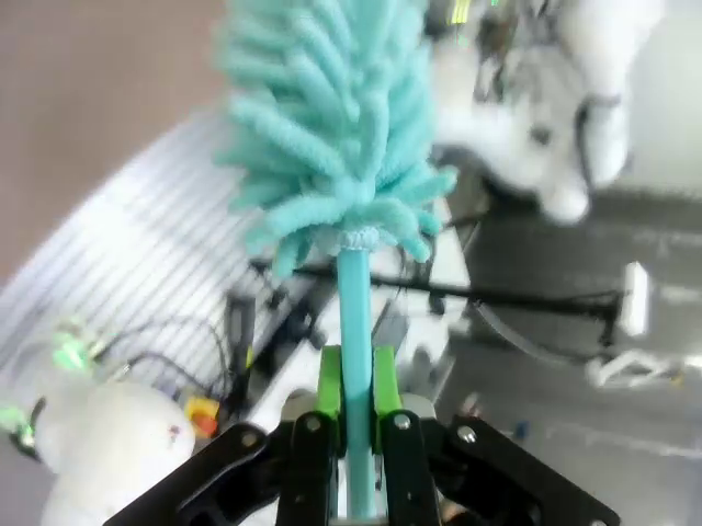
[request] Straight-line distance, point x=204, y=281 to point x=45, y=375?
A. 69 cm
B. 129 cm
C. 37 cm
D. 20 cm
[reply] C
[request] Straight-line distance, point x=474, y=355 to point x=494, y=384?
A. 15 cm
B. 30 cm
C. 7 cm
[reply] B
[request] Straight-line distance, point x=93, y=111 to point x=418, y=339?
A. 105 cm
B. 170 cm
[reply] A
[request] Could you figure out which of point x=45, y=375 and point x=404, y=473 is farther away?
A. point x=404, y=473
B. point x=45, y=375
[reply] B
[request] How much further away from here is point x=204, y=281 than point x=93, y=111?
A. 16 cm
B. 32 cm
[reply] B
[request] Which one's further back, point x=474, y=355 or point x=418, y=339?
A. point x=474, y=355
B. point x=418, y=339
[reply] A
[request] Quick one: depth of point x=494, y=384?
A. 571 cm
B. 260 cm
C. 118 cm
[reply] B
